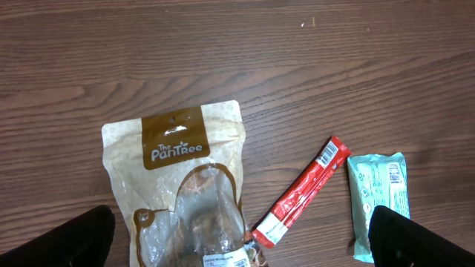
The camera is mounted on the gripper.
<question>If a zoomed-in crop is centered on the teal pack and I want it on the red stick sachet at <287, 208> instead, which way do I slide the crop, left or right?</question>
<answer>left</answer>
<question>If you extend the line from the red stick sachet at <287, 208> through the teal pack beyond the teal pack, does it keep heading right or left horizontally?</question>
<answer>right</answer>
